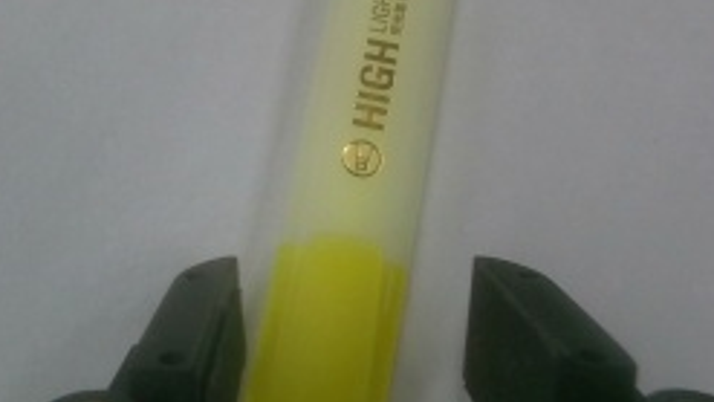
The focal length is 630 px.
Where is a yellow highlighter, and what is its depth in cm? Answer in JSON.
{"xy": [362, 195], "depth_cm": 12.2}
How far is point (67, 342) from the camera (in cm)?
12.0
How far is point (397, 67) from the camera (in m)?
0.13
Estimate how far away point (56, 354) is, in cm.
11.9
